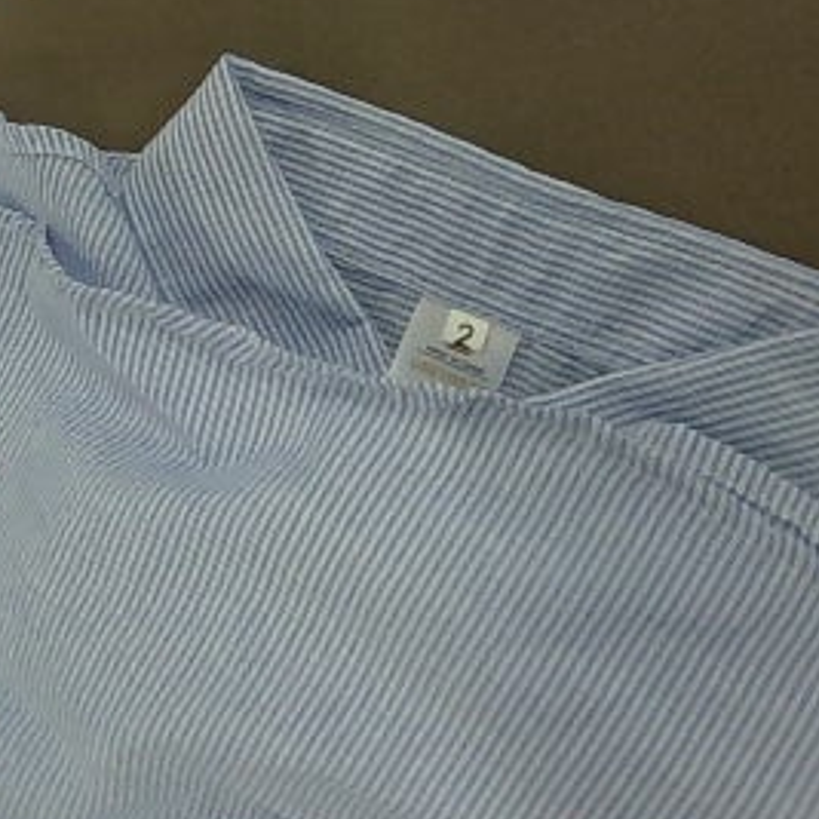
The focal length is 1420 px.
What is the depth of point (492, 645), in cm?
29.6
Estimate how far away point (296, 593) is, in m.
0.315
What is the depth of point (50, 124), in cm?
37.2
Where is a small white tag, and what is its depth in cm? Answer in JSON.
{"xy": [455, 348], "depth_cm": 32.8}
